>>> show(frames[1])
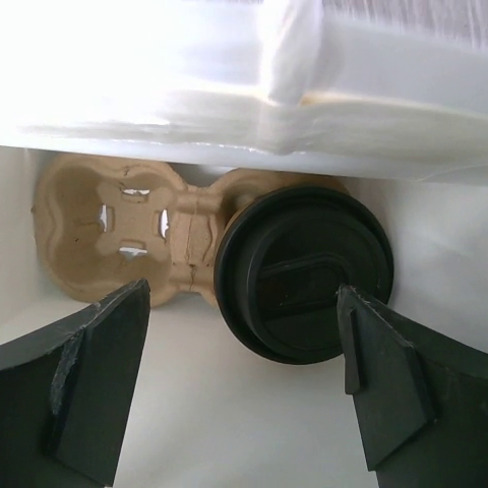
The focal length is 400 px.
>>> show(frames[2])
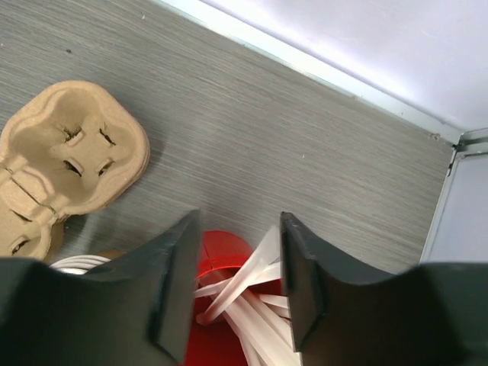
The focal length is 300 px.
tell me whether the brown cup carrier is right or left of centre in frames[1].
left
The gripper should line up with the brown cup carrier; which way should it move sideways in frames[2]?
left
